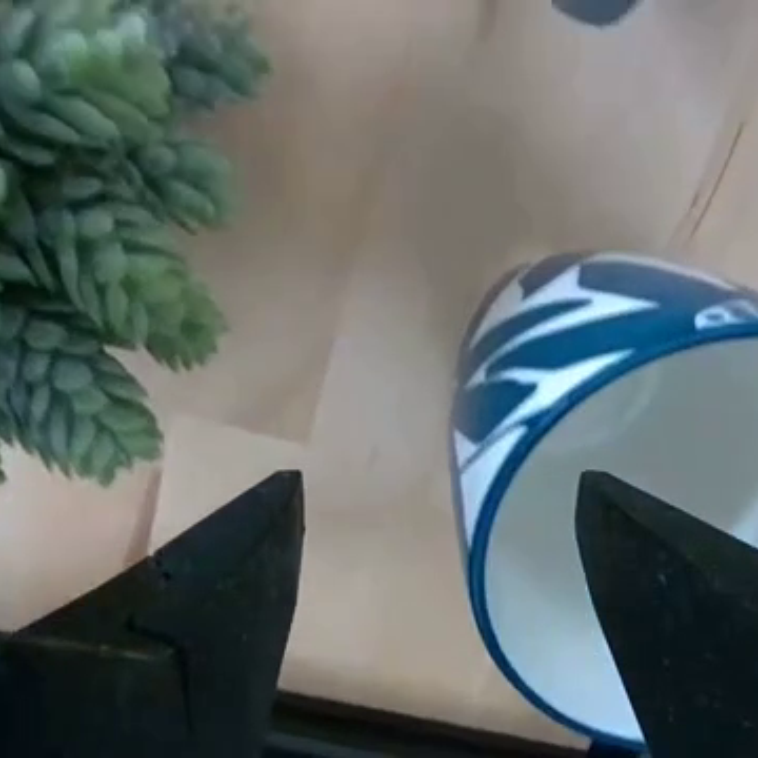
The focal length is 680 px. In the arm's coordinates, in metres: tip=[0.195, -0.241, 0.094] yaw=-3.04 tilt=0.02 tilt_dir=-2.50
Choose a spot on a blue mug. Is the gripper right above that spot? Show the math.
Blue mug: at (582, 396)
Spot straight below the gripper: (444, 474)
Offset right in the image ≈ 0.019 m
Offset up in the image ≈ 0.019 m
Image right, in the arm's axes = (cos(yaw), sin(yaw)) = (cos(-3.04), sin(-3.04)) = (-0.995, -0.101)
Image up, in the arm's axes = (-sin(yaw), cos(yaw)) = (0.101, -0.995)
Move = offset right × image right + offset up × image up = 0.019 × (-0.995, -0.101) + 0.019 × (0.101, -0.995) = (-0.017, -0.021) m
New position = tip + move = (0.195, -0.241) + (-0.017, -0.021) = (0.178, -0.262) m
Length of the move = √((-0.017)² + (-0.021)²) = 0.027 m
Lined up (within 0.02 m)? 0.027 ≥ 0.02, so no
